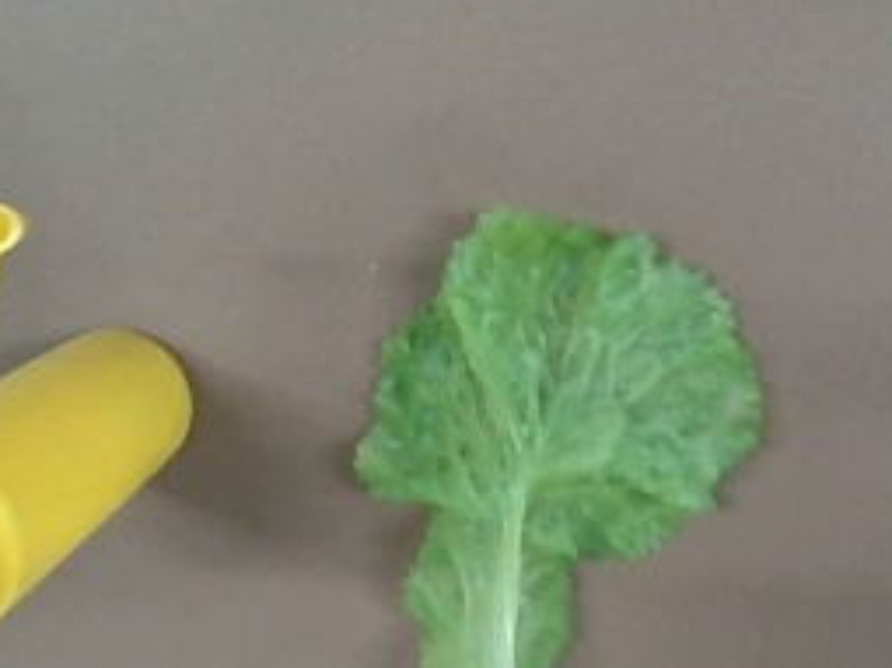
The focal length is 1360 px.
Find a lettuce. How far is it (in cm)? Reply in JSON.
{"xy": [550, 414], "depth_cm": 41.0}
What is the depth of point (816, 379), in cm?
42.8
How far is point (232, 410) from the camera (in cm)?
43.7
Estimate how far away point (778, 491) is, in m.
0.440
